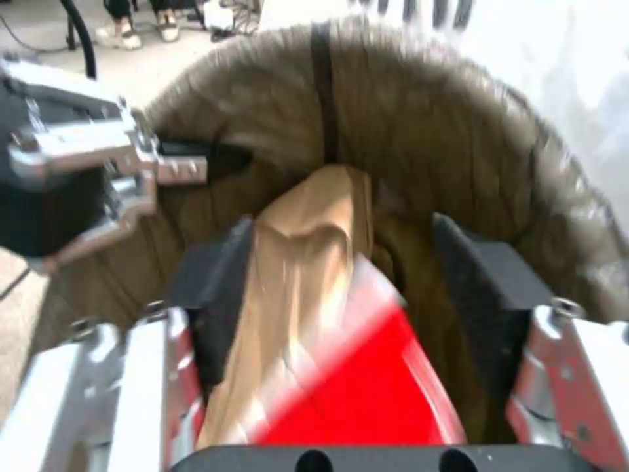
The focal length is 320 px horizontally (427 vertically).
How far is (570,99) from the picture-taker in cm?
29.5

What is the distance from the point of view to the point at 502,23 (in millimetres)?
341

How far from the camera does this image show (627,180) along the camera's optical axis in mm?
270

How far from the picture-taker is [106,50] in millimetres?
1451

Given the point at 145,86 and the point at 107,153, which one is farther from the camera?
the point at 145,86

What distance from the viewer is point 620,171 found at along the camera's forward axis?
27.2 centimetres

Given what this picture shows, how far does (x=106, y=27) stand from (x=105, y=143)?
170.5cm

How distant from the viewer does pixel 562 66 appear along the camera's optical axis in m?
0.30

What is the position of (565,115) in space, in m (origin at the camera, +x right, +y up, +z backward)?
(0.240, 0.086, -0.300)

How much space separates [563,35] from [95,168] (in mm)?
384

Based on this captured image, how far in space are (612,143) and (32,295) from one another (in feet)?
3.05

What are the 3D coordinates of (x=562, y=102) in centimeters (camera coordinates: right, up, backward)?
(23.7, 9.6, -30.0)

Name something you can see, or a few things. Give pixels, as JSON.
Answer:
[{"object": "bag", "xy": [307, 263]}, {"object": "red carton", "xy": [366, 394]}]

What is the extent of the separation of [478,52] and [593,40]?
0.361 ft

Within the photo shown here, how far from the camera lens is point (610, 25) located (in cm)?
26.6

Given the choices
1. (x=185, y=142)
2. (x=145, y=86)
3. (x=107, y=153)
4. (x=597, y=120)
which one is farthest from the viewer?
(x=145, y=86)

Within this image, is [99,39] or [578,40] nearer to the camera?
[578,40]

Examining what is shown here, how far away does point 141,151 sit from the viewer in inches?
6.20
